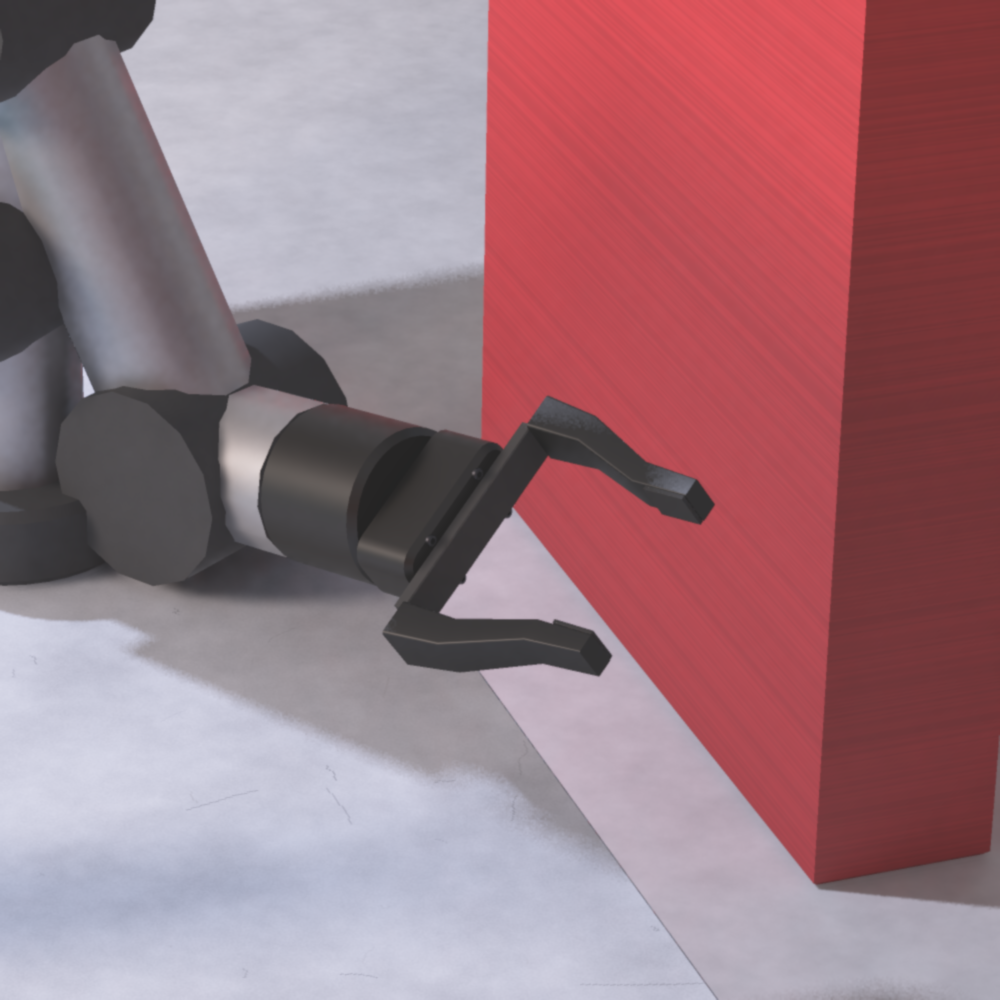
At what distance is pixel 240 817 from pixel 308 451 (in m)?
0.166

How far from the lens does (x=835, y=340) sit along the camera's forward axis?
8.789ft

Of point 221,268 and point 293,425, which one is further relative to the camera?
point 221,268

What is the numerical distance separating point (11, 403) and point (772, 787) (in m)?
1.229

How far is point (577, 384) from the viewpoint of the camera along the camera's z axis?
3.156m

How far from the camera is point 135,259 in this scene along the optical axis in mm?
1711

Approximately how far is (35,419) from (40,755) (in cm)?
17.8

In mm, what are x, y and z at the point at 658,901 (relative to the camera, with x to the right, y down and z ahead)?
(107, 271, 2831)

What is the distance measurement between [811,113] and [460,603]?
26.43 inches

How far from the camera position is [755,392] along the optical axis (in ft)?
9.253

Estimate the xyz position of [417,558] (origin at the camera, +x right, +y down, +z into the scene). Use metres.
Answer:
(-0.032, 0.023, 1.650)

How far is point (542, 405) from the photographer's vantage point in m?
1.673

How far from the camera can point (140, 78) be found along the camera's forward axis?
4178 mm

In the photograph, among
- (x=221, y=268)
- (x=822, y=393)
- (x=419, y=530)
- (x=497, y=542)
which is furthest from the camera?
(x=221, y=268)

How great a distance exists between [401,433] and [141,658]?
146mm

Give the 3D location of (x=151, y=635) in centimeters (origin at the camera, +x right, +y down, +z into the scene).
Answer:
(-14.4, 5.6, 173.3)

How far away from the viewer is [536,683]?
10.157 feet

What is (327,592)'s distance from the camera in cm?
176.9

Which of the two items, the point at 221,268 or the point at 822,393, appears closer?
the point at 822,393

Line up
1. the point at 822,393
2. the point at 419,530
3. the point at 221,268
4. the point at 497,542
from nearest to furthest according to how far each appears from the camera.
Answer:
the point at 419,530 → the point at 822,393 → the point at 497,542 → the point at 221,268

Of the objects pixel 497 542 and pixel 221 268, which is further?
pixel 221 268

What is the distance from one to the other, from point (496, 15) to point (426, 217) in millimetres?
676

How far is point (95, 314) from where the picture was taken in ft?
5.647
